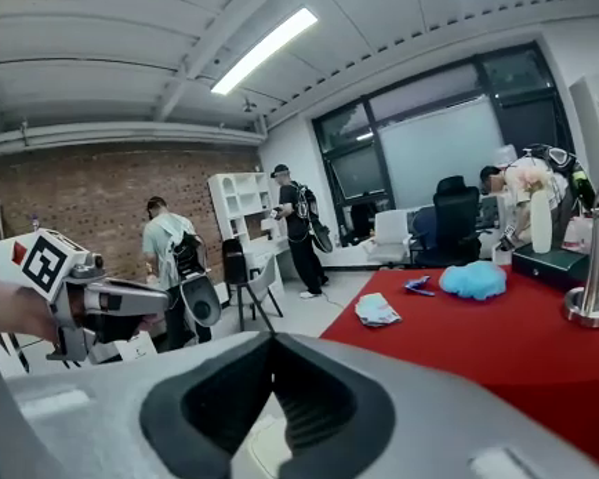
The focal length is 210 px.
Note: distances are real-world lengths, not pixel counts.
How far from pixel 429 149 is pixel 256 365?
10.892 feet

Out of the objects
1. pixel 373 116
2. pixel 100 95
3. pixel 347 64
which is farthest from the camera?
pixel 373 116

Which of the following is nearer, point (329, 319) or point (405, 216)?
point (329, 319)

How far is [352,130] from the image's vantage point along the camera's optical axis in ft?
10.09

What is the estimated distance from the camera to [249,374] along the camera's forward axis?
3.43 inches

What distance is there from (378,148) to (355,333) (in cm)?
301.2

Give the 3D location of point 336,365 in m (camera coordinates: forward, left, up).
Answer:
(0.081, -0.016, -0.053)

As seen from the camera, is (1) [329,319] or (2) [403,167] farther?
(2) [403,167]

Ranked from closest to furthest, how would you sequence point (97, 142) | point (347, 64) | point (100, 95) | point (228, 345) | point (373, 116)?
point (228, 345) < point (100, 95) < point (97, 142) < point (347, 64) < point (373, 116)

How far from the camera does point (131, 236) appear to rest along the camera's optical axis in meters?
1.96

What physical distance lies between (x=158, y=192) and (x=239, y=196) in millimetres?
1180

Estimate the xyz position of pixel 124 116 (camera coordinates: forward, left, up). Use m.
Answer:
(1.852, 2.190, 1.575)

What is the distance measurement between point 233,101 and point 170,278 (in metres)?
2.56

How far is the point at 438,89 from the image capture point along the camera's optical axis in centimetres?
222.8

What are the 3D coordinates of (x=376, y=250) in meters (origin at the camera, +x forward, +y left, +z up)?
(2.688, -1.005, -0.147)

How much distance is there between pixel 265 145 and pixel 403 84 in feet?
8.18

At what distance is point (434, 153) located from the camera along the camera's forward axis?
2.52 m

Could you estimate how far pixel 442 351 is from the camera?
0.42 m

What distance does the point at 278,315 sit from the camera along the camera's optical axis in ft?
7.79

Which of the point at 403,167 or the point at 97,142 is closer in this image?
the point at 97,142

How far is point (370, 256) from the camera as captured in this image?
2649mm

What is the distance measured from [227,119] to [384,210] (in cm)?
293.8

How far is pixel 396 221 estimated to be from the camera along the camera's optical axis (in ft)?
8.69
